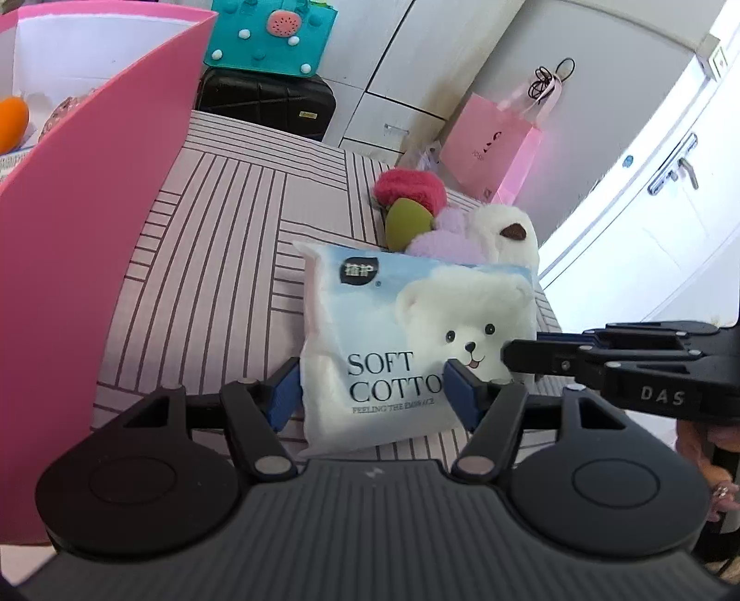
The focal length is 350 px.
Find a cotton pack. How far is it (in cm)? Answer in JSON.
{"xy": [386, 318], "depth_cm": 15.9}
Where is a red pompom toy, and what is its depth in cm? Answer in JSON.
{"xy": [422, 186], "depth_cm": 25.8}
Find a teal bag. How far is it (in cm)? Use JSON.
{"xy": [266, 36], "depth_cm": 61.4}
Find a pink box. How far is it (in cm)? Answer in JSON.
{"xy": [144, 107], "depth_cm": 10.8}
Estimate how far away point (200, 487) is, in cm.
4.7
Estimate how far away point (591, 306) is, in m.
1.026
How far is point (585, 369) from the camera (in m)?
0.133
